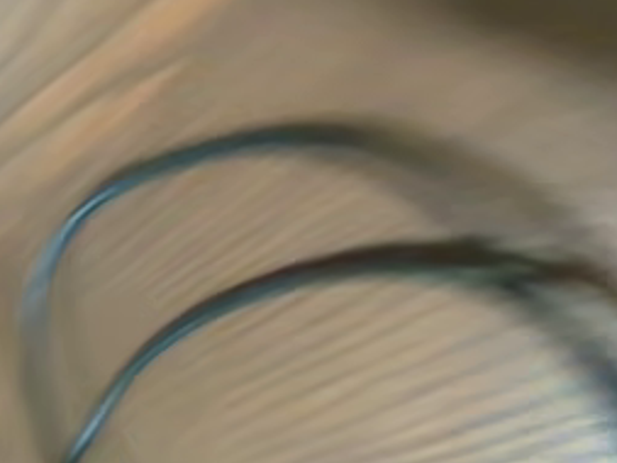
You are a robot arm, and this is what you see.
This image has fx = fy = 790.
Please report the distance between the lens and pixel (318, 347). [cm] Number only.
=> 20.7
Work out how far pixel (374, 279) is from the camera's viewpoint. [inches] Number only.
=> 7.6
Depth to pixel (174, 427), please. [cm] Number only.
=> 24.6
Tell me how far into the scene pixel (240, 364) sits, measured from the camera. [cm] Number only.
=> 22.5
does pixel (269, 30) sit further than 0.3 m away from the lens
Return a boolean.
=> False
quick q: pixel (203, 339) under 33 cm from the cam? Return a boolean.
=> True
